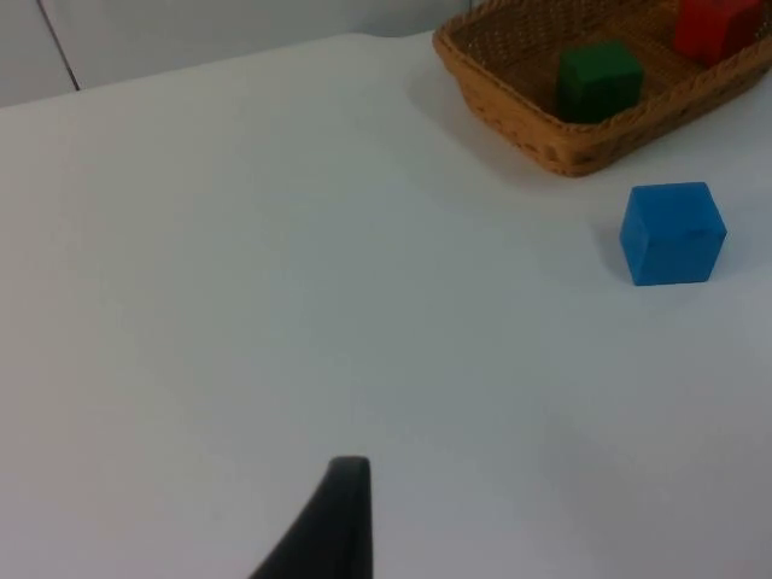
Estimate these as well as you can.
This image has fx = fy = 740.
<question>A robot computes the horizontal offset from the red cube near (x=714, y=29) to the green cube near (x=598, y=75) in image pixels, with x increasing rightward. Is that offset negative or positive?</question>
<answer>negative</answer>
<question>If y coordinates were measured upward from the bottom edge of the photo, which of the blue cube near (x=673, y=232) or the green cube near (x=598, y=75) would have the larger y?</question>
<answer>the green cube</answer>
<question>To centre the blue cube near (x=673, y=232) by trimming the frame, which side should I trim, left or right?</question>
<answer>left</answer>
